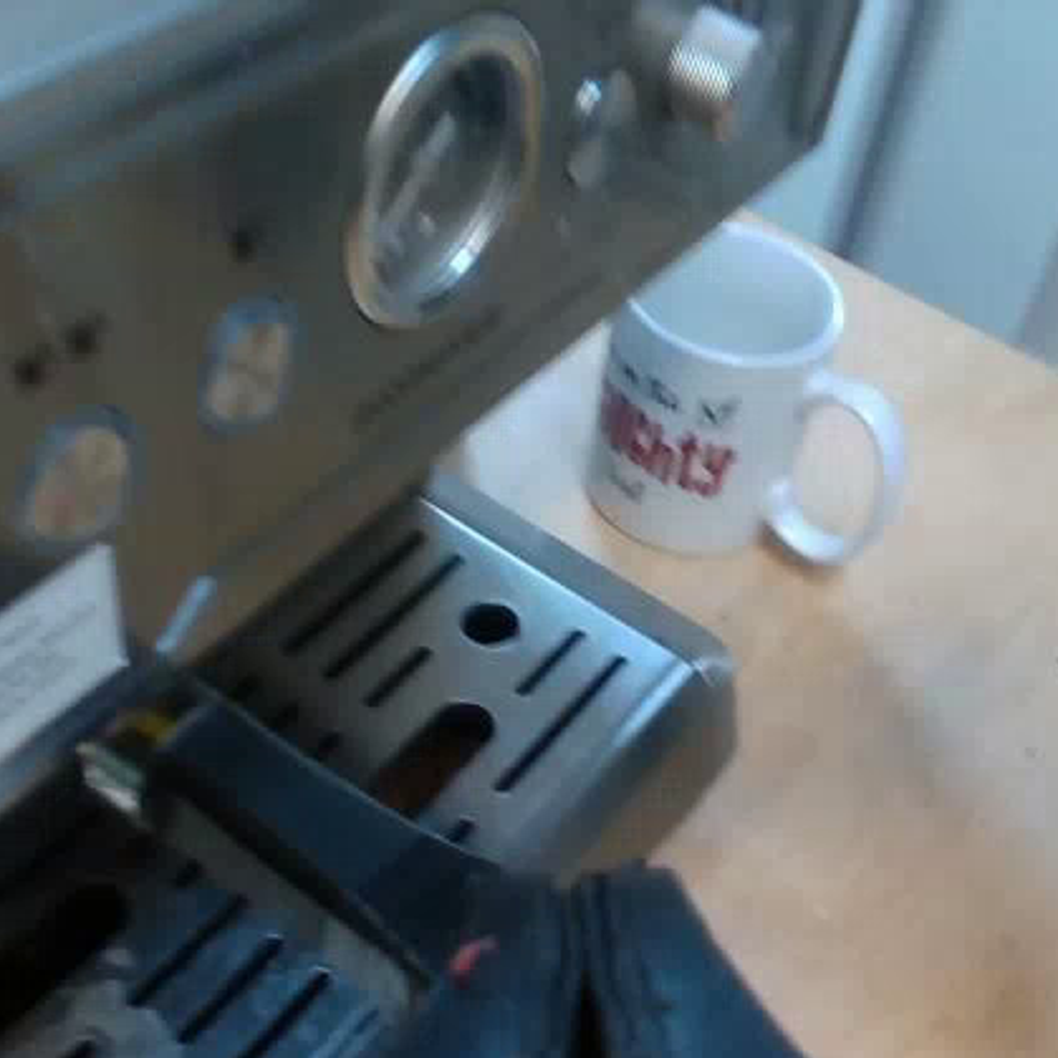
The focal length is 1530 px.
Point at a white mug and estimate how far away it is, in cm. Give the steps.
Position in the image: (723, 392)
Edge pixels: (727, 554), (783, 236)
Size in the image = sqrt((783 - 727)^2 + (554 - 236)^2) = 323 px
True size: about 11.9 cm
Depth = focal length * true size / size in the image = 1530 * 11.9 / 323 = 56.4 cm
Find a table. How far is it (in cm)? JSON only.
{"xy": [1026, 758], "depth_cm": 53.8}
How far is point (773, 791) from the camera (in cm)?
51.5
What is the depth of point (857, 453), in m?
0.637
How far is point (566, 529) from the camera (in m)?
0.589
